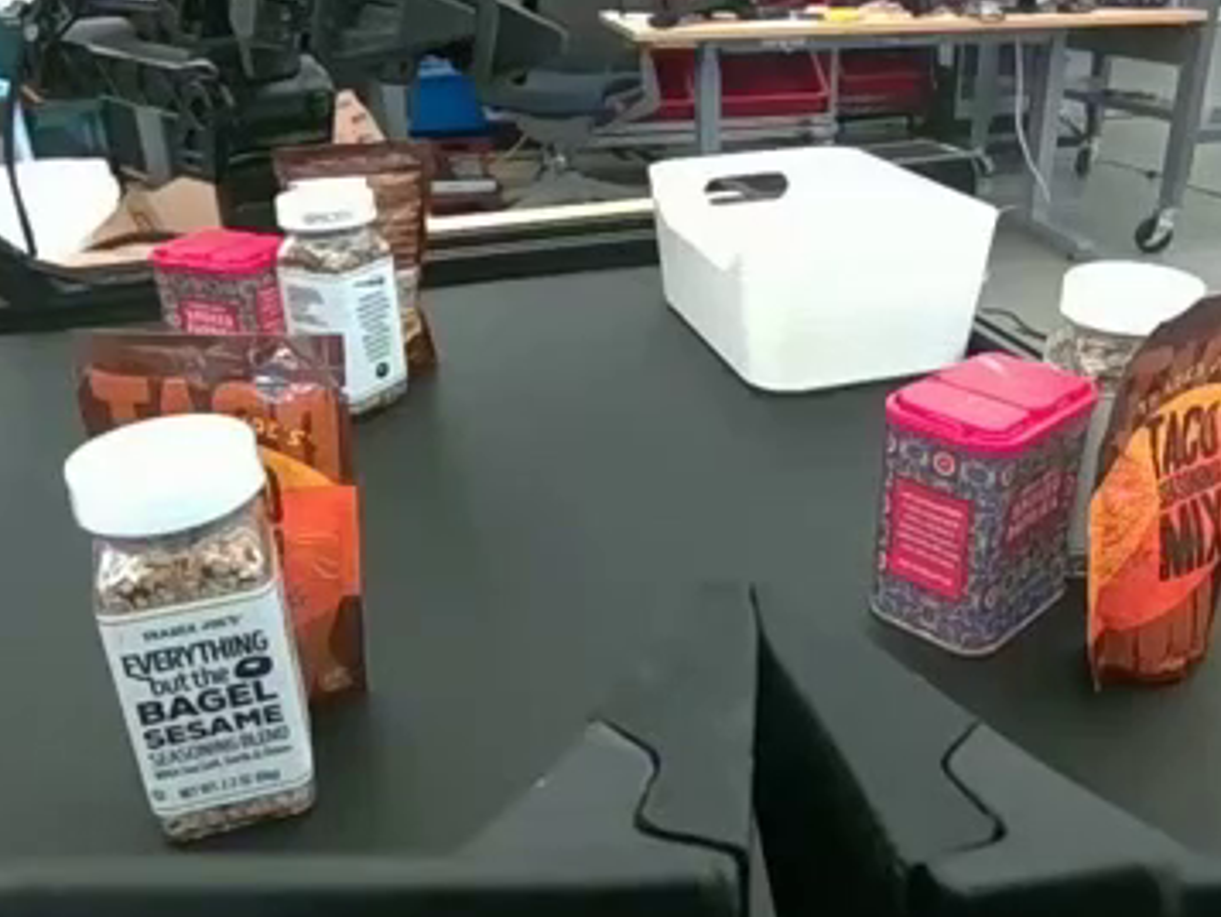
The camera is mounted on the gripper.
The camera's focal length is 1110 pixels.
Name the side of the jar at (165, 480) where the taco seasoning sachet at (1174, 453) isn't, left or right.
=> left
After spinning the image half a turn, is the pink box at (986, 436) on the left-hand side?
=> yes
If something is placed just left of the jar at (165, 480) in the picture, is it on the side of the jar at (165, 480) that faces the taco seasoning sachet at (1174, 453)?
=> no
